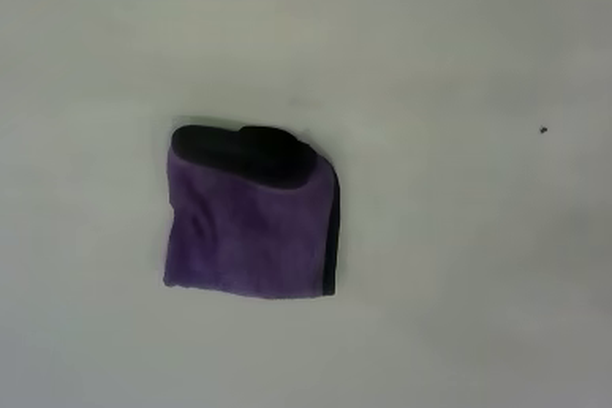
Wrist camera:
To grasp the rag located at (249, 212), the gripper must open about 10.0 centimetres.
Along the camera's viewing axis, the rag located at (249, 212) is 58.5 centimetres out.
